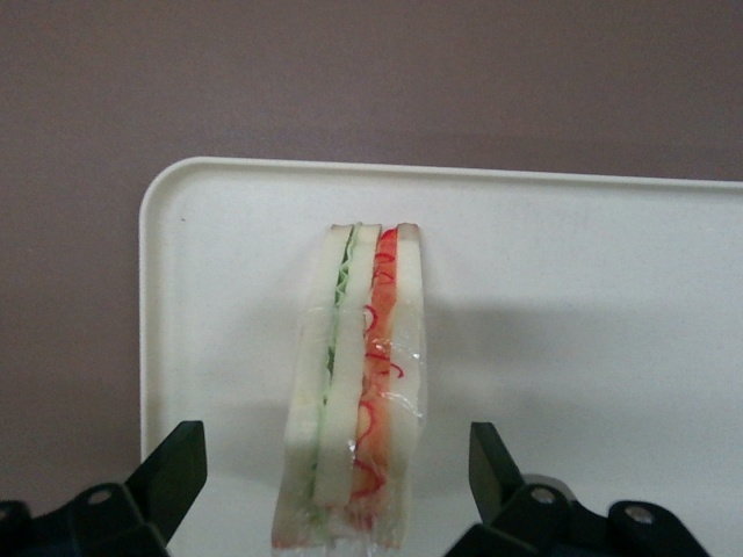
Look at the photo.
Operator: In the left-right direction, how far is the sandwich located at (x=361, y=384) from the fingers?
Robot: 0.3 inches right
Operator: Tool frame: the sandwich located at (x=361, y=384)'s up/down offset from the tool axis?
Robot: 0.6 inches up
